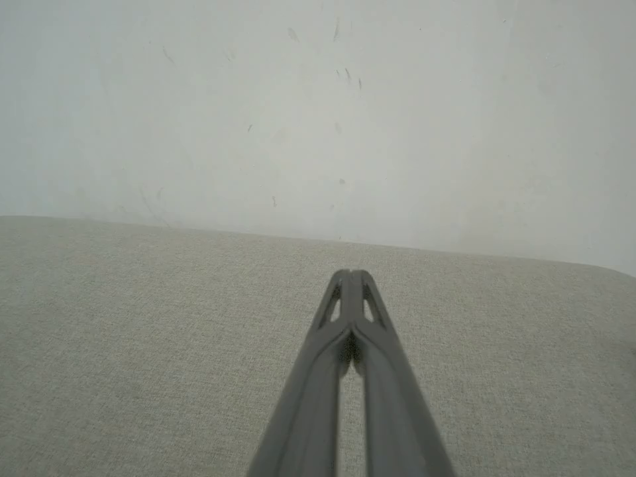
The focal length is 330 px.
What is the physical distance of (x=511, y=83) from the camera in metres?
0.448

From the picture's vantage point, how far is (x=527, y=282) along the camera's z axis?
0.345 meters

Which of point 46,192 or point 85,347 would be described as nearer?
point 85,347

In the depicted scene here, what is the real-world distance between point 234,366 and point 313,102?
0.426 m

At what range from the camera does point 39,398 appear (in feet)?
0.753

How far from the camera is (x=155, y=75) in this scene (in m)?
0.579

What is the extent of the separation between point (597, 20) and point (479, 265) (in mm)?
358

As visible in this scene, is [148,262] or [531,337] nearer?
[531,337]

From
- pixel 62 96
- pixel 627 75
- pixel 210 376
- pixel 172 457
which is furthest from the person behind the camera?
pixel 62 96

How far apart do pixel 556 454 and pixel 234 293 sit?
29.3 cm

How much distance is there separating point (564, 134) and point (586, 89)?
0.204 feet

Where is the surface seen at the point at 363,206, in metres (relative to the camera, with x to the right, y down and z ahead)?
(0.083, -0.058, 0.589)

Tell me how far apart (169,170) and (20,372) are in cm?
46.7

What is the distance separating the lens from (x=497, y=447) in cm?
18.0

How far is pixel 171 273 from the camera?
37.5 cm

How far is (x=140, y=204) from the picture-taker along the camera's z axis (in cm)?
71.1

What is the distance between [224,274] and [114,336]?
4.66 inches

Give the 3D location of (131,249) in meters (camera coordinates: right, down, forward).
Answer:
(-0.236, 0.015, 0.442)

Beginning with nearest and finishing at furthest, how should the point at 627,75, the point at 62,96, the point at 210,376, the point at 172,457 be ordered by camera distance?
the point at 172,457
the point at 210,376
the point at 627,75
the point at 62,96

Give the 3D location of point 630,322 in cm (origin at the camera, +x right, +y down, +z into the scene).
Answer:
(30.9, 8.2, 27.8)

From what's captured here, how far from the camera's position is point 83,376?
245 mm

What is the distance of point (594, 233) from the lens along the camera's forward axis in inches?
19.74

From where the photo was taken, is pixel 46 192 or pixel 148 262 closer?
pixel 148 262
